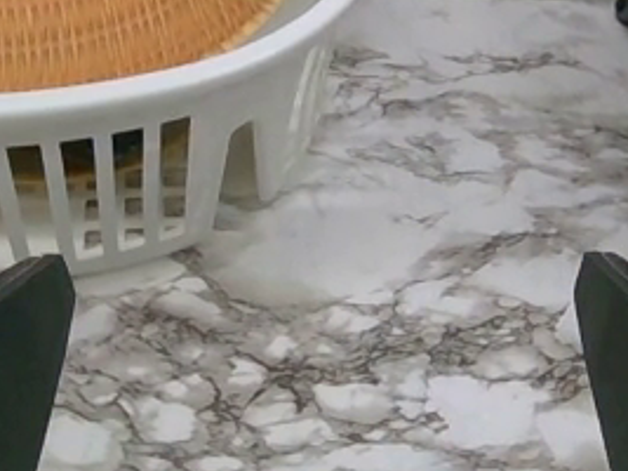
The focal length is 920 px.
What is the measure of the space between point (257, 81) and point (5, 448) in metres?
0.303

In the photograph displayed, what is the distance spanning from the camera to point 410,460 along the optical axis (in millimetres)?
459

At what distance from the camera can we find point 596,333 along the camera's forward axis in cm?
14.2

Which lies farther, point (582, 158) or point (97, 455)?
point (582, 158)

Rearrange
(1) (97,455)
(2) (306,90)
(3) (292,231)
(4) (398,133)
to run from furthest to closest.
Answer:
(4) (398,133), (3) (292,231), (2) (306,90), (1) (97,455)

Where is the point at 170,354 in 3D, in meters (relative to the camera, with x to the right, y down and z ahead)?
(-0.073, 0.060, 0.483)

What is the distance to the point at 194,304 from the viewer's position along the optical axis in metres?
0.503

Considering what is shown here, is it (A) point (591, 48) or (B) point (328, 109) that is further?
(A) point (591, 48)

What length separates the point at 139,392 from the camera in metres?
0.469

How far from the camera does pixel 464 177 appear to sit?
1.892 ft

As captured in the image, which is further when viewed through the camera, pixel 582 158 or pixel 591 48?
pixel 591 48

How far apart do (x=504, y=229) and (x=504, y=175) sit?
4.5 centimetres

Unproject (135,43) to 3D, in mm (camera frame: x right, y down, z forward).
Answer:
(-102, -111, 527)

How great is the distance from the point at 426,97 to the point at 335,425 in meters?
0.249

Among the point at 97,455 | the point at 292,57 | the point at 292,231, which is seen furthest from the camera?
the point at 292,231

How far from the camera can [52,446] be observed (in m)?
0.448

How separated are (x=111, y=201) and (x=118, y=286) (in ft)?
0.251

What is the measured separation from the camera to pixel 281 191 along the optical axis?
557 millimetres

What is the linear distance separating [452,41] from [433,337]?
25.3cm

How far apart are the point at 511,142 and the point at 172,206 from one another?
244 mm

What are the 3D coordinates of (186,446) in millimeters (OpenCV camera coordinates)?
(-60, 100, 454)

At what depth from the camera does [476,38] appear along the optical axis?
66.1 cm

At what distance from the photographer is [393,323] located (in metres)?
0.506
